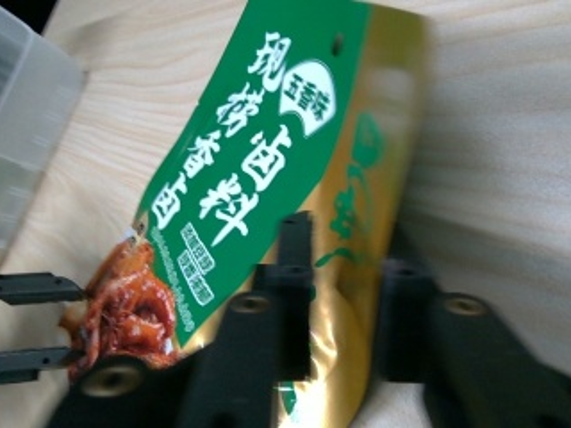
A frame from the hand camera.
Give me the depth of point <343, 246>. Measure in cm. -> 8.7 centimeters
depth of point <552, 261>
Measure in cm. -> 8.7 centimeters
depth check: point <81, 195> vs point <70, 318>, which is farther -> Point <81, 195>
Can you estimate how far point <523, 166> is from point <81, 195> (cm)? -> 28.6 centimeters
Is the gap between the camera and point <523, 166> smaller than 6.5 centimeters? (Y/N) -> N
